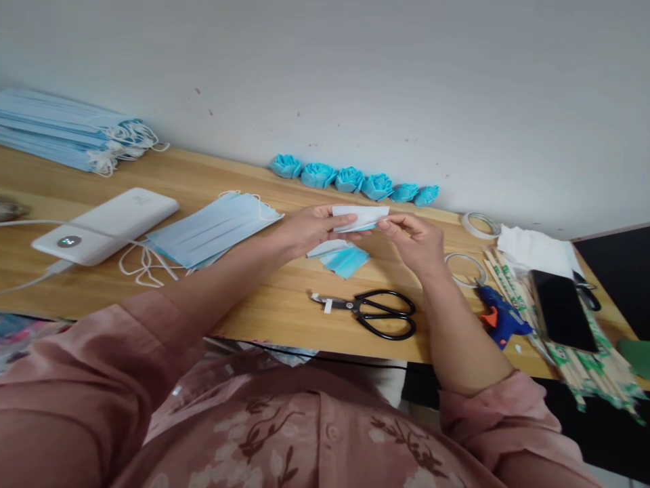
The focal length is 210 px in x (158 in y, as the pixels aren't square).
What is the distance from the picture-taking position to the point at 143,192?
0.30 m

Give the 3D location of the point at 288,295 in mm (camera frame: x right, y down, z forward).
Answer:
(-49, 94, 294)

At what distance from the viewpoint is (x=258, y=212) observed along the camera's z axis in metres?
0.36

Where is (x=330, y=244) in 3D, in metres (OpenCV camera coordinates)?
(0.010, 0.002, 0.362)

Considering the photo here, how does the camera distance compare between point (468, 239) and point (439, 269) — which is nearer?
point (439, 269)

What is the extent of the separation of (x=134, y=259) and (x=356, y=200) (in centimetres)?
37.8

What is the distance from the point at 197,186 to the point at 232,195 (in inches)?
2.52

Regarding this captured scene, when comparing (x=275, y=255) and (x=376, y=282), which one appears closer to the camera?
(x=275, y=255)

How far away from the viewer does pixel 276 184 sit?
0.42 metres

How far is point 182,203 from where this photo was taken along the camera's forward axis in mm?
344

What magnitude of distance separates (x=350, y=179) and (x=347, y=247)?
182 millimetres

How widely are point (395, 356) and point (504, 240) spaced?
412mm

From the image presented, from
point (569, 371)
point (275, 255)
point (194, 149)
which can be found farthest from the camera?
point (194, 149)

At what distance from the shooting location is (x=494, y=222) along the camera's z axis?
48.6cm

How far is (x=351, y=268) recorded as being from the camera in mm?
326

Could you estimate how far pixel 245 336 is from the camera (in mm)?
257

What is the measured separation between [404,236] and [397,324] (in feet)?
0.55

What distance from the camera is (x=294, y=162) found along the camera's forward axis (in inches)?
16.20

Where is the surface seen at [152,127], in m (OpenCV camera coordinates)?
(-0.326, -0.292, 0.410)

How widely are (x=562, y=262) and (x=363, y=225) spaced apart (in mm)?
489

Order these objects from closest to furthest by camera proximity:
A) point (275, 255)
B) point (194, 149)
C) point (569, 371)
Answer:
point (275, 255) < point (569, 371) < point (194, 149)

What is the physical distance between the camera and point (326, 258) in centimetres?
34.0
